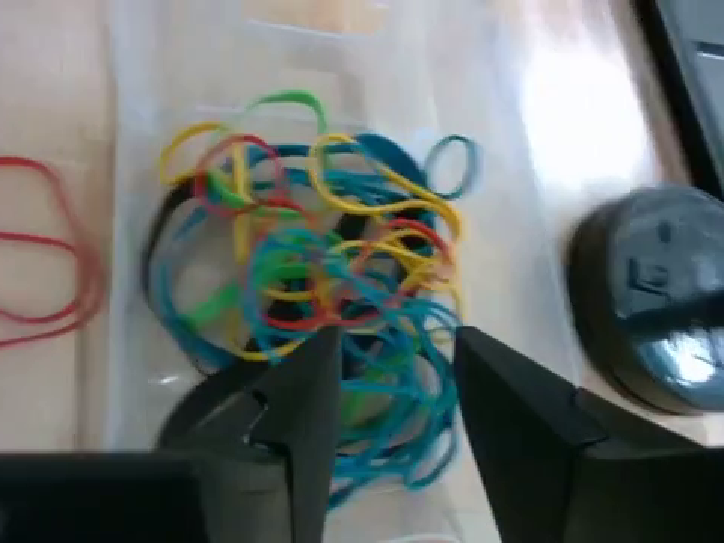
**Which lies at a shorter distance from the camera: the point at (554, 263) or the point at (169, 296)?**
The point at (169, 296).

**depth of the black round-based stand near (674, 319)
In inches, please. Round it.**
10 in.

**Find the depth of the point at (0, 315). In inches, please. Round it.**
7 in.

